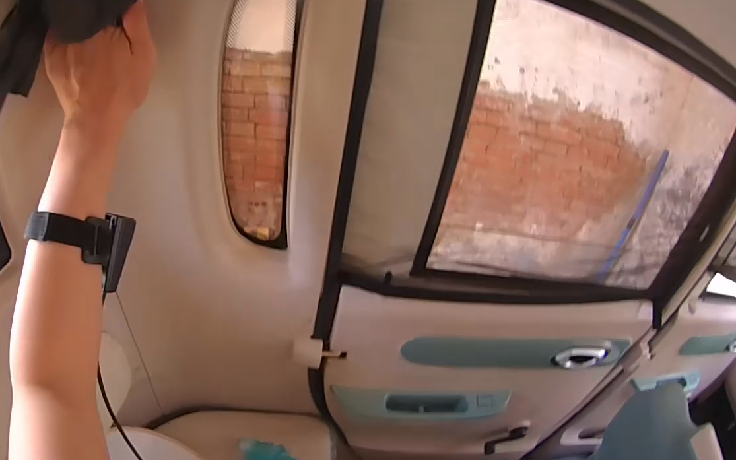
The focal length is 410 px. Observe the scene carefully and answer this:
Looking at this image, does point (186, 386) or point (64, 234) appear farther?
point (186, 386)

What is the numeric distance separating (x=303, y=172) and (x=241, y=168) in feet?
3.604

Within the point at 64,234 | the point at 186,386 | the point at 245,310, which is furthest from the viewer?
the point at 186,386

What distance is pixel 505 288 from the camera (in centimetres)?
57.9

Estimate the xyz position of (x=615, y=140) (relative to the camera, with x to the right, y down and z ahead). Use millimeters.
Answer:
(1067, -376, 1472)

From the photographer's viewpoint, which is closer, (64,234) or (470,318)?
(64,234)

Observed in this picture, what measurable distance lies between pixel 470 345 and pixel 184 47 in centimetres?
54.7

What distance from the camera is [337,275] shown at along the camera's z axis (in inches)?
20.77

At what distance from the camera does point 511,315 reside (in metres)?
0.588

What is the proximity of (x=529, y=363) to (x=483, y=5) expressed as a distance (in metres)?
0.556

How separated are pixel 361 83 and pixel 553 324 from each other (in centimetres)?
48.5

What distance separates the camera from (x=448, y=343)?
0.591 m

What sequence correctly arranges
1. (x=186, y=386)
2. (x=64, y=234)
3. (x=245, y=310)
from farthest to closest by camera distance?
(x=186, y=386)
(x=245, y=310)
(x=64, y=234)

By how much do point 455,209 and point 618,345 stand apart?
1.049 m

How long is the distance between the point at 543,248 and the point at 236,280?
5.138 ft

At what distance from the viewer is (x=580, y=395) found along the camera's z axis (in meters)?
0.757

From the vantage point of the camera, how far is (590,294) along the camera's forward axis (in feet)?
1.963

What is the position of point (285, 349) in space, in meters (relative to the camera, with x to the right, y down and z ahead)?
(-0.123, 0.182, 0.592)

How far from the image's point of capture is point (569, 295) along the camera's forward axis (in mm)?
595

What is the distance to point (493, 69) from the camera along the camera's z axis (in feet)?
4.266

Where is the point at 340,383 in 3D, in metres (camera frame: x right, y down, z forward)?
(-0.041, 0.251, 0.637)

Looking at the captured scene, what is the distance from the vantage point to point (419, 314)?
0.560m
